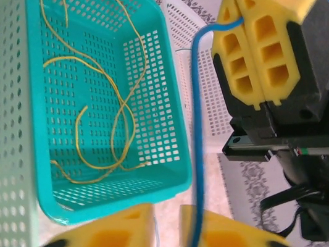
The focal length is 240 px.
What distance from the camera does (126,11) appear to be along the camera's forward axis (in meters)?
0.444

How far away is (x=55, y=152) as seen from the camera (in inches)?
13.14

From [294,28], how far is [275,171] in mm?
721

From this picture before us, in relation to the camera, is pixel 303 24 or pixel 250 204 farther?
pixel 250 204

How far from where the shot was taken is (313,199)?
0.159m

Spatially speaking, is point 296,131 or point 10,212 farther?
point 10,212

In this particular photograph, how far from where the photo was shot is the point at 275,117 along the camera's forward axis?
13.0cm

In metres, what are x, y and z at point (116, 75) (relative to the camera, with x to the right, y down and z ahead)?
(-0.093, -0.092, 0.470)

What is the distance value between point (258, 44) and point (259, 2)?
0.72 inches

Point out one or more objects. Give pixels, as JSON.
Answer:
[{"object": "blue cable", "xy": [198, 131]}]

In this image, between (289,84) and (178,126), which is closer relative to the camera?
(289,84)

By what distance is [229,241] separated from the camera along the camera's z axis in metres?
0.072

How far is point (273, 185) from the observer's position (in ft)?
2.429

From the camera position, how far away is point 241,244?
0.066 m

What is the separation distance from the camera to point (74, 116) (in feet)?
1.224

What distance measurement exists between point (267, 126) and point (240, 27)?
0.178 ft

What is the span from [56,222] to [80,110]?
205 mm

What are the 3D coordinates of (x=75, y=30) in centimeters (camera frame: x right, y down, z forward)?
(-15.2, -15.9, 41.7)
